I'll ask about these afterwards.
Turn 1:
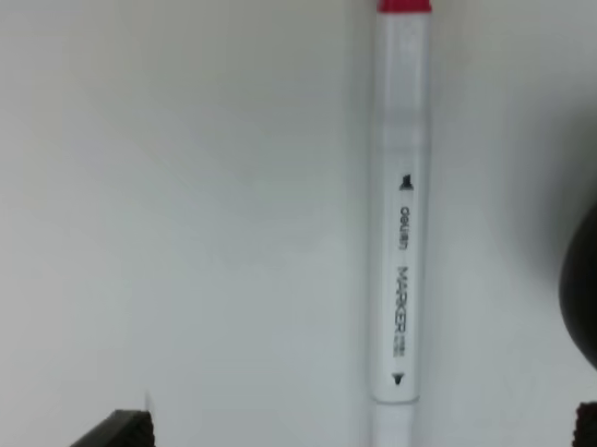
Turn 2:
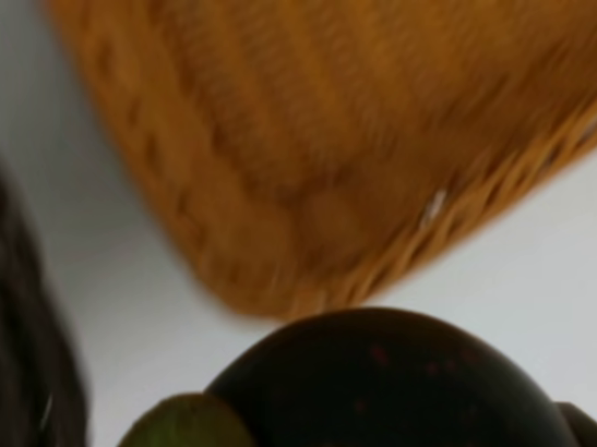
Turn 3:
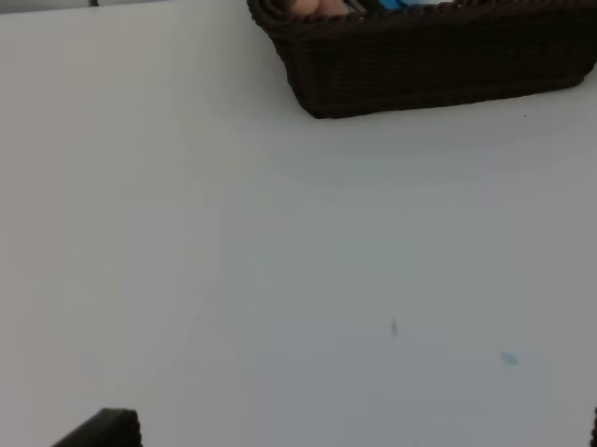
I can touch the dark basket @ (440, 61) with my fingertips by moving 5.9 centimeters to the right, 2.8 centimeters up and 34.7 centimeters forward.
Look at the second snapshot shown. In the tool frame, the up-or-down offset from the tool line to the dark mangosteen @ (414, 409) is 2.8 centimeters up.
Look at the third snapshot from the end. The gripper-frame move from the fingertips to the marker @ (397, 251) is 1.1 centimeters to the right, 1.0 centimeters up and 6.2 centimeters forward.
